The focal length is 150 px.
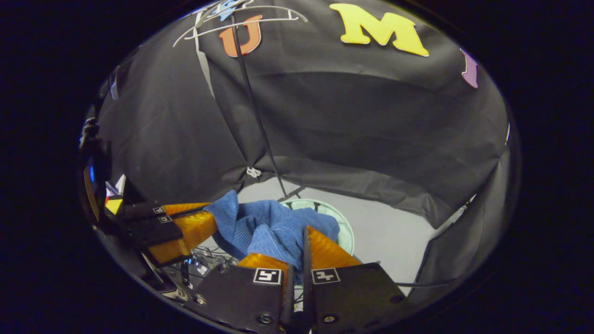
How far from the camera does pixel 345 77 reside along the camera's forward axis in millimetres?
433

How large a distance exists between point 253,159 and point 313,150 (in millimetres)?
512

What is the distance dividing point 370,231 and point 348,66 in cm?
95.4

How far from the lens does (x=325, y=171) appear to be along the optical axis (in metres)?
0.837

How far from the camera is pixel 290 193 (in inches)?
36.02

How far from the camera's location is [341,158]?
0.777 m

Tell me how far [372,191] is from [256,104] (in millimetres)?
900

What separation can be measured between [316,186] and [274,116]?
52.5cm

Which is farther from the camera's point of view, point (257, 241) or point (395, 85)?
point (395, 85)

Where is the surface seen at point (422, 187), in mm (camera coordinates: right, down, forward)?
(832, 128, 718)

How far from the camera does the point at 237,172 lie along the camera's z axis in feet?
3.524

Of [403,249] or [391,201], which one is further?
[391,201]

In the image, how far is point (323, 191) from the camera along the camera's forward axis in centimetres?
99.1

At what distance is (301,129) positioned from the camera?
2.327 ft

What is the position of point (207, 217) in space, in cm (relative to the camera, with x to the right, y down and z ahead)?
(-10.1, 5.8, 13.3)

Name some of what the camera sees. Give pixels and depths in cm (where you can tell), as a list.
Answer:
- pale green hamper [345,232]
- floor [399,241]: 63.9 cm

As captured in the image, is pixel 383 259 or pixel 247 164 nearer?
pixel 383 259

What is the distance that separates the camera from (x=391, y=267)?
530 mm
